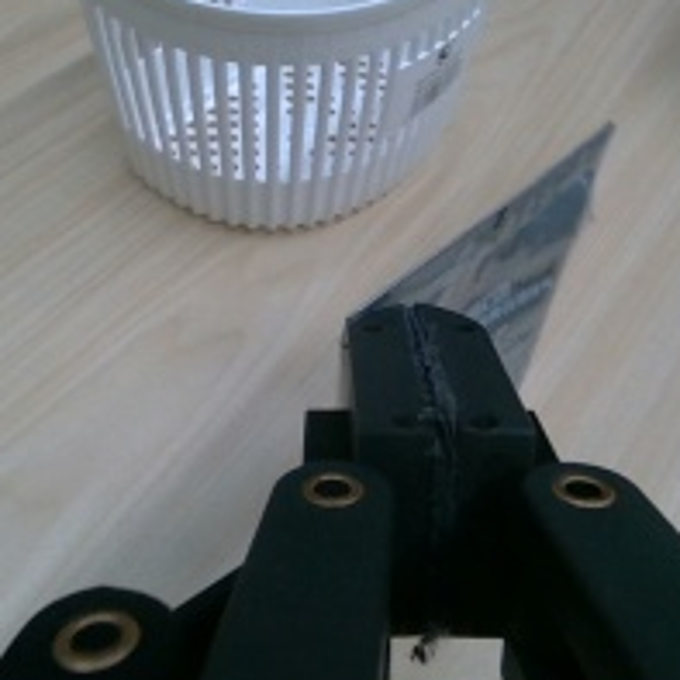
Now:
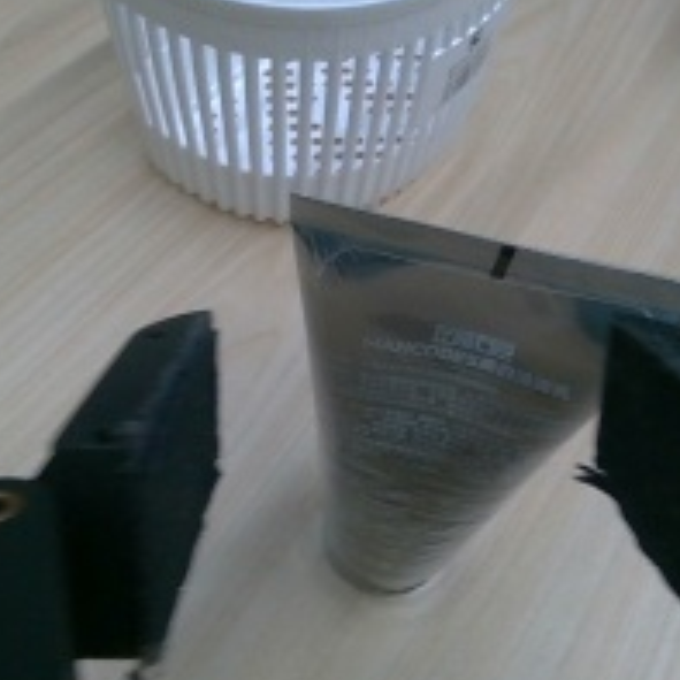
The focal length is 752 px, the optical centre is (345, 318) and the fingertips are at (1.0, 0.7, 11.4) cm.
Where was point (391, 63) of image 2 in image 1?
[356, 72]
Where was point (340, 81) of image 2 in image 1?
[306, 87]
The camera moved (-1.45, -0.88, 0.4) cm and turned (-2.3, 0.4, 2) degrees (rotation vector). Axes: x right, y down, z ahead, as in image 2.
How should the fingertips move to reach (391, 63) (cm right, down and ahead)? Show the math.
Same point in image 1: (356, 72)
Lens distortion: small
With the camera's turn undone = (356, 72) rotated by (2.3, -0.4, -2) degrees = (342, 38)
Parallax in x = 342 − 391 = -49 px
Pixels from centre = 342 − 345 = -3 px
Depth = (focal length × move right − pixels from centre × move ahead) / parallax = (752 × (-1.45) − (-3) × 0.4) / (-49) = (-1090.4 − (-1.2)) / (-49) = -1089.2 / (-49) = 22.2 cm
Right of the camera = (x − centre x) × depth / focal length = (391 − 345) × 22.2 / 752 = 1.4 cm
Down from the camera = (y − centre y) × depth / focal length = (63 − 318) × 22.2 / 752 = -7.5 cm
Offset = (right, down, depth) − fingertips = (1.4, -7.5, 22.2) − (1.0, 0.7, 11.4) = (0.4, -8.2, 10.8) cm
Between the fingers? no
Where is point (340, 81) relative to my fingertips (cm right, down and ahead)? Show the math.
Same point in image 1: (306, 87)
Lens distortion: small
With the camera's turn undone = (306, 87) rotated by (2.3, -0.4, -2) degrees = (292, 55)
Parallax in x = 292 − 340 = -48 px
Pixels from centre = 292 − 345 = -53 px
Depth = (focal length × move right − pixels from centre × move ahead) / parallax = (752 × (-1.45) − (-53) × 0.4) / (-48) = (-1090.4 − (-21.2)) / (-48) = -1069.2 / (-48) = 22.3 cm
Right of the camera = (x − centre x) × depth / focal length = (340 − 345) × 22.3 / 752 = -0.1 cm
Down from the camera = (y − centre y) × depth / focal length = (81 − 318) × 22.3 / 752 = -7.0 cm
Offset = (right, down, depth) − fingertips = (-0.1, -7.0, 22.3) − (1.0, 0.7, 11.4) = (-1.1, -7.7, 10.9) cm
Between the fingers? no
